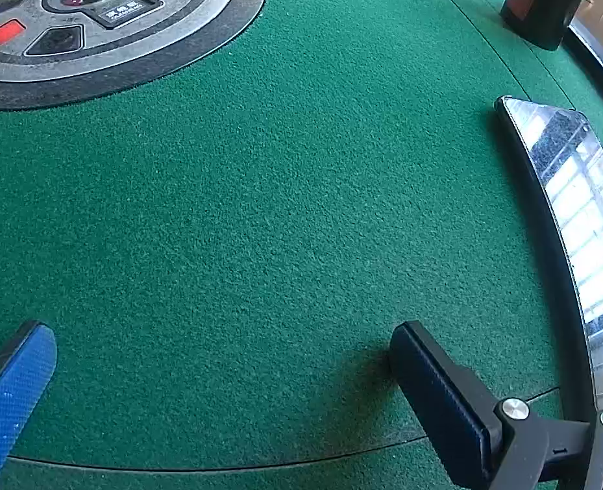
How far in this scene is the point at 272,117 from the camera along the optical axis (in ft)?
0.52

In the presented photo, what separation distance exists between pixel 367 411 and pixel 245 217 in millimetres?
74

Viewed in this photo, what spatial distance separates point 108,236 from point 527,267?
15.7cm

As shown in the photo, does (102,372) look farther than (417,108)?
No

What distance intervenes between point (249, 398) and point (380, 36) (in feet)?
0.65

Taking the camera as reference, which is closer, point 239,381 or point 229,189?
point 239,381

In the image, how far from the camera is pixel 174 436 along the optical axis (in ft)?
0.32

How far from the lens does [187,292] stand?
0.12 meters

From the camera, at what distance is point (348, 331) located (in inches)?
4.79

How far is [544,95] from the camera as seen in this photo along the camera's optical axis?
8.22 inches

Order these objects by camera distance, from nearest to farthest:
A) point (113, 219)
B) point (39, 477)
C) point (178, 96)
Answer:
point (39, 477)
point (113, 219)
point (178, 96)

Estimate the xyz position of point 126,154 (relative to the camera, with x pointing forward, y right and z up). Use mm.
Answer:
(139, -65, 34)

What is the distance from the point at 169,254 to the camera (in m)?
0.12

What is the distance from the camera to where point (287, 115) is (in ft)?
0.53

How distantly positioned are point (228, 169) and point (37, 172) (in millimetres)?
75

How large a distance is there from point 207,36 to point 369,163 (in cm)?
10.7

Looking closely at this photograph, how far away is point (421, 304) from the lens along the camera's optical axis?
0.424 feet

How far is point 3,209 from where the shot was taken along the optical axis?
119 millimetres

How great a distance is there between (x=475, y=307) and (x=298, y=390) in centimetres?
6.8

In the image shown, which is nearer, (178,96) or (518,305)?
(518,305)

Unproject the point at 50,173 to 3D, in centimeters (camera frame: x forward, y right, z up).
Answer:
(13.0, -9.5, 2.6)

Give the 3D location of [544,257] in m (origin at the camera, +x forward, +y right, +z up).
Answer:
(0.147, 0.103, -0.008)

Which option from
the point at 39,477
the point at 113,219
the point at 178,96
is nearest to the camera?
the point at 39,477
